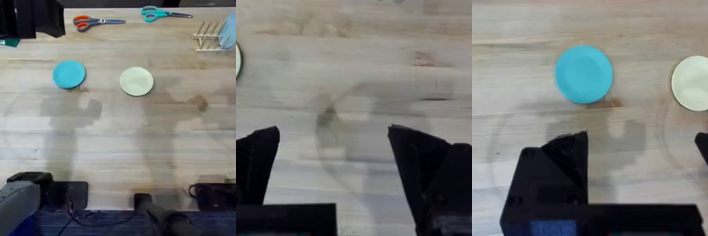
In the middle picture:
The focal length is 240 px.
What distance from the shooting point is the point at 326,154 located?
43.4 cm

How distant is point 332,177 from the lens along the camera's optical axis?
43.8cm

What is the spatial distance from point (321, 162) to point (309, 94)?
0.413 ft

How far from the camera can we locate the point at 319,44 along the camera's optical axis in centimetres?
42.1

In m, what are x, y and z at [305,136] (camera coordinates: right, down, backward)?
(-0.089, 0.034, -0.430)

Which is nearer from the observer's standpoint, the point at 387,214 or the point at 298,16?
the point at 298,16

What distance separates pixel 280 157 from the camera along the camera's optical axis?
0.430 meters

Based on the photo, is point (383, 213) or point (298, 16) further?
point (383, 213)

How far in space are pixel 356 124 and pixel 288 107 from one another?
128 mm

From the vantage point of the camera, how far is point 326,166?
0.436 metres

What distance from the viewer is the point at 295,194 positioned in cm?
43.7

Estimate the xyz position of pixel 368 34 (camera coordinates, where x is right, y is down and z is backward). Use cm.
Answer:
(2.5, -14.8, -42.4)

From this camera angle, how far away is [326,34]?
420 millimetres

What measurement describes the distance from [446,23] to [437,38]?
1.18 inches

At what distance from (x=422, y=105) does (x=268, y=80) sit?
0.279 meters

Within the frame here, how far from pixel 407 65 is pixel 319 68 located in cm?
15.6

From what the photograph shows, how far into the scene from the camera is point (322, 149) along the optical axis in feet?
1.422

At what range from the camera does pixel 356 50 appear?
42.5 cm

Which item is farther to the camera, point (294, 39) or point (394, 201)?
point (394, 201)

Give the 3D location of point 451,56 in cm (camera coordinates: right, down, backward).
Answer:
(16.9, -10.7, -43.5)

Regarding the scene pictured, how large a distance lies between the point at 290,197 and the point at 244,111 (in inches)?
7.06
